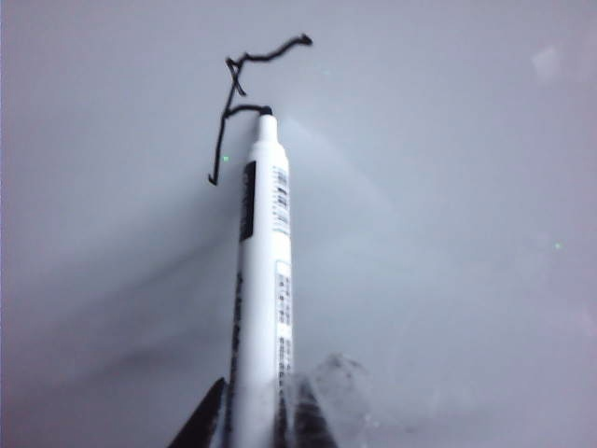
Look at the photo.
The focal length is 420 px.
How far away from the viewer does point column 383, row 255 sit (cm)? A rough figure will do. Answer: 15 cm
I need to know: is point column 344, row 301 nearer the camera than point column 452, row 51 is? Answer: no
For this image, determine the depth of point column 160, row 98. I need it in cm. A rough figure will do. Answer: 16 cm
How distant is point column 98, row 17 from point column 160, row 98 (cm)? A rough figure will do. Answer: 4 cm
Is point column 152, row 189 in excess of 8 cm from the lens? Answer: yes
At what distance from the camera does point column 368, row 284 appear (cm)? A rough figure will do. Answer: 16 cm
Let me know the depth of point column 98, row 17. I need it in cm. A rough figure will do. Answer: 16 cm
